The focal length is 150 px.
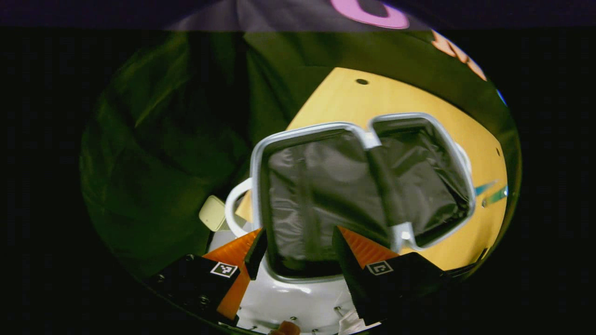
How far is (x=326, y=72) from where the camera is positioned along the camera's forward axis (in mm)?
610

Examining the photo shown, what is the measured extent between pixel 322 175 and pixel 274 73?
75.5cm

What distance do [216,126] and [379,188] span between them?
700 millimetres

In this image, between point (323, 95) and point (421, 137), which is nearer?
point (421, 137)

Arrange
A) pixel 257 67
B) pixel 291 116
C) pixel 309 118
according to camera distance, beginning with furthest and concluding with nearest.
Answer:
1. pixel 291 116
2. pixel 257 67
3. pixel 309 118

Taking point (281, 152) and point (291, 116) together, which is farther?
point (291, 116)

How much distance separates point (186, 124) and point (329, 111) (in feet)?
1.715

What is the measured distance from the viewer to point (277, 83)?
0.731 metres

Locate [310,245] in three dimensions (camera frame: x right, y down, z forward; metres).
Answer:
(0.022, 0.148, 0.223)

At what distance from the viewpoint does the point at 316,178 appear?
270mm

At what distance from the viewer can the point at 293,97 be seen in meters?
0.830

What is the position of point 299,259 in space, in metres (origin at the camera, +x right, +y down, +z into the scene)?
(0.002, 0.177, 0.214)

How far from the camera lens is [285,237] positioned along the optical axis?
0.774 ft

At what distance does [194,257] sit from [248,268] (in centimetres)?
3.6

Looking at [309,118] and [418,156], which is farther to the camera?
[309,118]

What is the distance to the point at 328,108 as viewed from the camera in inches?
16.28

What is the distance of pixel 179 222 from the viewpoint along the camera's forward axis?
60.0 cm

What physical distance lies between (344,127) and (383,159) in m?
0.113

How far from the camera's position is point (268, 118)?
897mm

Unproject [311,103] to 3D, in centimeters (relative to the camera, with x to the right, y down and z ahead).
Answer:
(4.2, -23.8, 43.2)

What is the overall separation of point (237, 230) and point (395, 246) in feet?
0.906

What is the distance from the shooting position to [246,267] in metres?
0.071

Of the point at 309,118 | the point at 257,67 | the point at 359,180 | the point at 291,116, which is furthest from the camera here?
the point at 291,116
